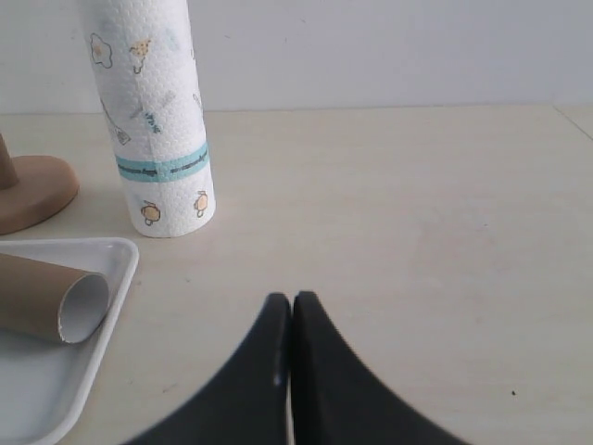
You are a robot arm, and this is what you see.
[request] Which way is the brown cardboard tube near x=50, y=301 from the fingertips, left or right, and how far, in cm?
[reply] Roughly 15.9 cm left.
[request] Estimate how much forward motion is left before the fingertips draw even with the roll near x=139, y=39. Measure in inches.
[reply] 10.0 in from the fingertips.
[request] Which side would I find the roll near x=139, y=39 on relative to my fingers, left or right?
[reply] The answer is left.
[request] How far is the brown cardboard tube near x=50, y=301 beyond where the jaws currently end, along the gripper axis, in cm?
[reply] 16.3 cm in the pointing direction.
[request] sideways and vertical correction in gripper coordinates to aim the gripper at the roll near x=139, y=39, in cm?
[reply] It's 10.9 cm left and 6.7 cm up in the gripper's frame.
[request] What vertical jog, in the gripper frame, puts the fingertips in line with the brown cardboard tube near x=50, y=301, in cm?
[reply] The gripper should go 9.5 cm down.
